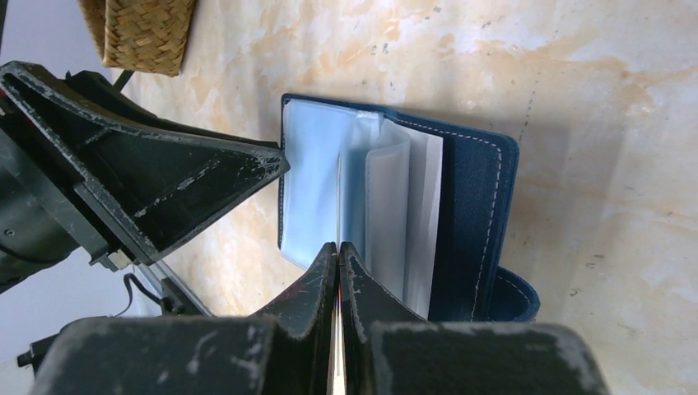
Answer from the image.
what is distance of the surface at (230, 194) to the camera I'd estimate 8 inches.
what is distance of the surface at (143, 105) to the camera I'd estimate 17 inches.
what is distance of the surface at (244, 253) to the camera I'd estimate 12 inches.
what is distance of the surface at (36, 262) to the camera I'd estimate 7 inches.
